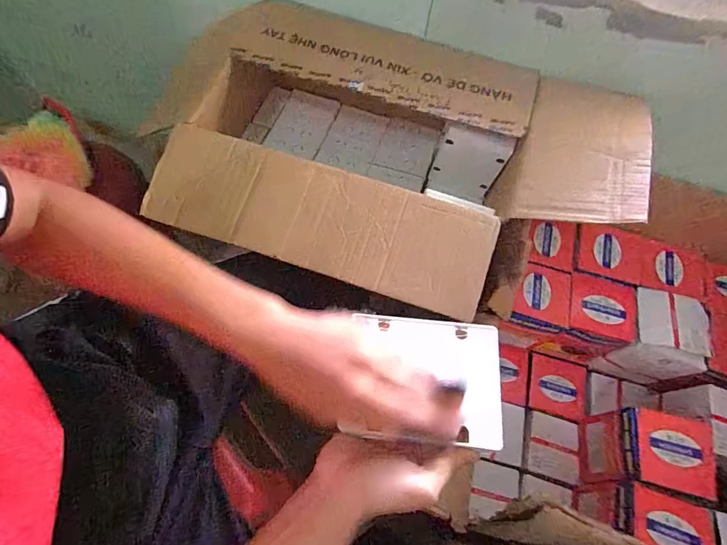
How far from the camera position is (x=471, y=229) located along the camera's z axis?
0.54 meters

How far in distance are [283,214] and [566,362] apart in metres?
0.76

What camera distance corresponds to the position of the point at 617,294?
2.829 feet

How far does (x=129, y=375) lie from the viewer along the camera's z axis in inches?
18.06

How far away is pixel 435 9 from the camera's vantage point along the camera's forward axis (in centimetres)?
65.4

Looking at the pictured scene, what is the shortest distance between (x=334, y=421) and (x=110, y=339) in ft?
0.97

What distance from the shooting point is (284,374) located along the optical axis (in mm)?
326

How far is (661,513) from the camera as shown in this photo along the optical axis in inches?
27.63

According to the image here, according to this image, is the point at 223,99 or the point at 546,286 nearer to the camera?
the point at 223,99

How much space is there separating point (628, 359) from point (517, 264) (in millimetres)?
389

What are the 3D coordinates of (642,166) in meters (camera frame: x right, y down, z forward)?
(0.342, -0.131, 0.538)

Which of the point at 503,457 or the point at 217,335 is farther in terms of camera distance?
the point at 503,457

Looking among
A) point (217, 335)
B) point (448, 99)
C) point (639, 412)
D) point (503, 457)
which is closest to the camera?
point (217, 335)

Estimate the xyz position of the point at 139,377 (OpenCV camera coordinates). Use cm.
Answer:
(-26.0, 12.1, 46.2)

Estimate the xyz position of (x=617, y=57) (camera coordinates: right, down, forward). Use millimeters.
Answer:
(370, -317, 637)

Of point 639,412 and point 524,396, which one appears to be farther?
point 524,396

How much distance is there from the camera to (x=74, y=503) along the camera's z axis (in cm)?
38.6

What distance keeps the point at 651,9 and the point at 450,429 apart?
0.62 m

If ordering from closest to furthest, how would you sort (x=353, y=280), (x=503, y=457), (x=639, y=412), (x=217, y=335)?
1. (x=217, y=335)
2. (x=353, y=280)
3. (x=639, y=412)
4. (x=503, y=457)

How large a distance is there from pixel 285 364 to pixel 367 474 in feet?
0.34

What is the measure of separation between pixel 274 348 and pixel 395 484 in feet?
0.45

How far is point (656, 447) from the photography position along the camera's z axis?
2.439 ft

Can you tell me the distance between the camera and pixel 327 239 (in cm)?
53.4
